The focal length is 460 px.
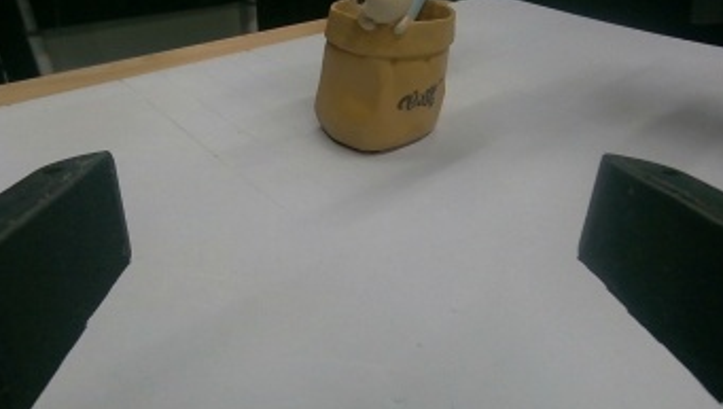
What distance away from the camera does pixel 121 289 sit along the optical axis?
0.605 ft

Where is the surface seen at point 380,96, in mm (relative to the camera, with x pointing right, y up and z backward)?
(10, 61, -262)

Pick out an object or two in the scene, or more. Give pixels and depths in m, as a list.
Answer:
- tan sack-shaped holder (382, 73): 0.256 m

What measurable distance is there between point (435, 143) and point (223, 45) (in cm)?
29.3

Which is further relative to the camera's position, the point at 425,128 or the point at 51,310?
the point at 425,128

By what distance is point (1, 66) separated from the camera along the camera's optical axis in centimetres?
131.8

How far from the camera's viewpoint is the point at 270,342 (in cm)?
17.1

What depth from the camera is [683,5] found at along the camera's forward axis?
0.572m

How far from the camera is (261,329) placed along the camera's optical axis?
0.574 feet

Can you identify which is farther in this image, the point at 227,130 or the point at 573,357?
the point at 227,130

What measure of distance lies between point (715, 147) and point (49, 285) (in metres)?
0.387

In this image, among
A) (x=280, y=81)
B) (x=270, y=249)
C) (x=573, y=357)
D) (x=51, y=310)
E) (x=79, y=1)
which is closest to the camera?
(x=51, y=310)

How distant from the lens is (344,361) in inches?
6.58

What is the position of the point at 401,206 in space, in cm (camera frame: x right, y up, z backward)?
(2.1, -0.1, -24.5)

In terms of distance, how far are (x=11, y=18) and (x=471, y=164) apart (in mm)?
1573

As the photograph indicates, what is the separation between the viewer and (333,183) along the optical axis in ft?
0.849

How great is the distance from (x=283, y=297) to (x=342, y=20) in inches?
6.09

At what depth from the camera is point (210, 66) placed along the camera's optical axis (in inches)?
15.36
